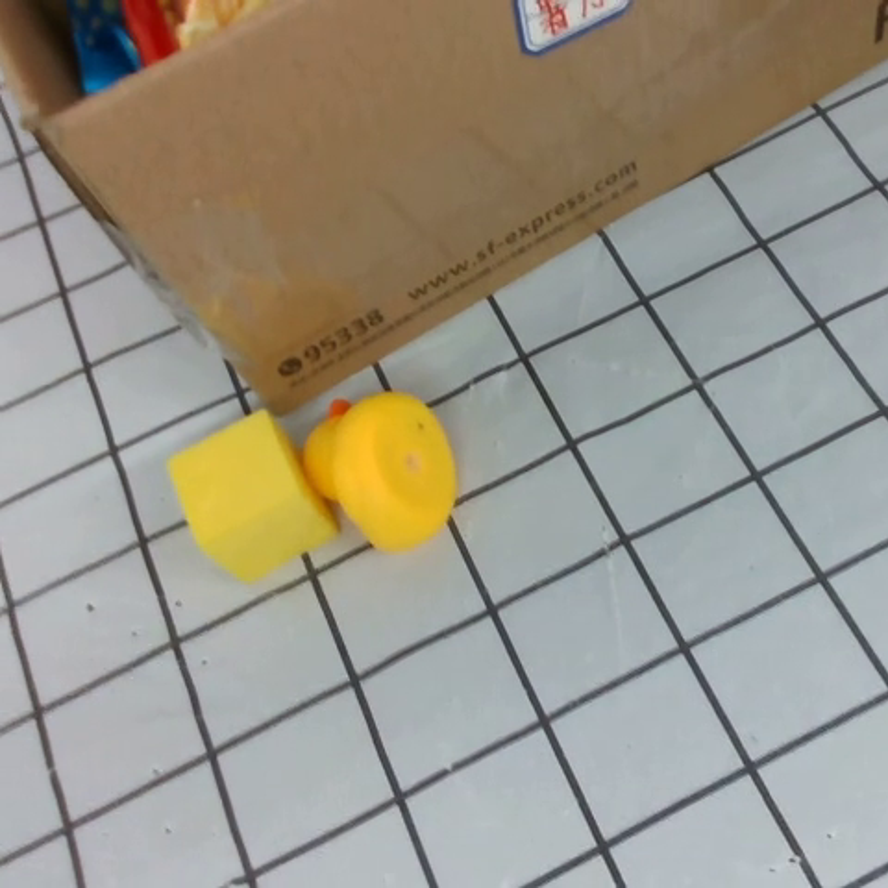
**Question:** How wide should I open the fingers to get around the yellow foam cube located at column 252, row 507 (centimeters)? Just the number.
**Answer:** 3.8

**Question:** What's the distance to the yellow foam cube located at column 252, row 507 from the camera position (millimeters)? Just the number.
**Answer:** 346

